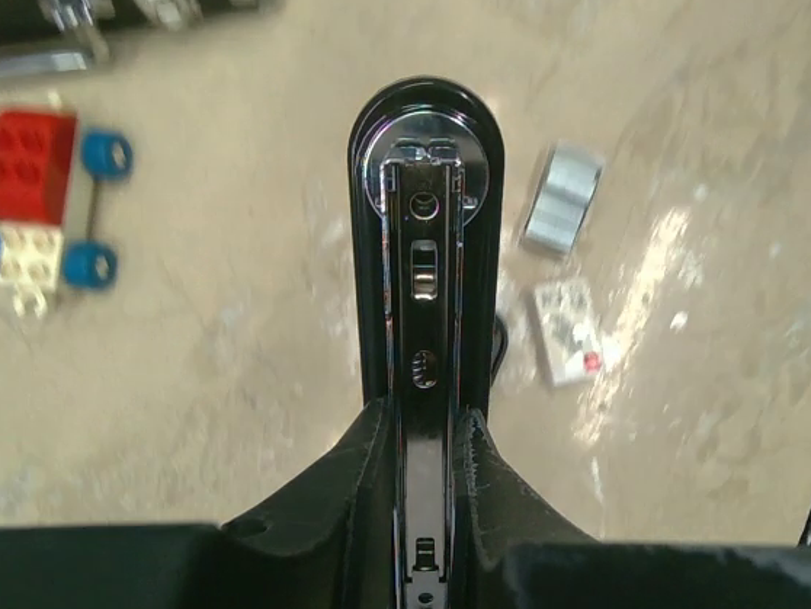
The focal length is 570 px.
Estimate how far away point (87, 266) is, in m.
0.301
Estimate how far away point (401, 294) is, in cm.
11.6
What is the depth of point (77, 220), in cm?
30.8
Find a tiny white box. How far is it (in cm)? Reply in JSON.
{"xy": [570, 342], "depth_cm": 30.5}
